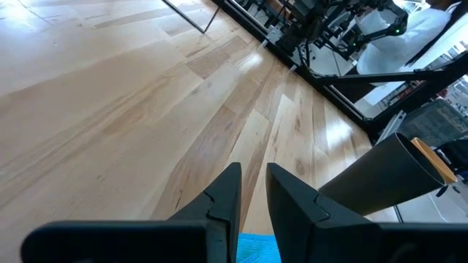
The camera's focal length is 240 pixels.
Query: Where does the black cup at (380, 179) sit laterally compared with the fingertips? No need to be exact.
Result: Looks like 16 centimeters to the right.
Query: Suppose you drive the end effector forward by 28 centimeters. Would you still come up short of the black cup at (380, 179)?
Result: no
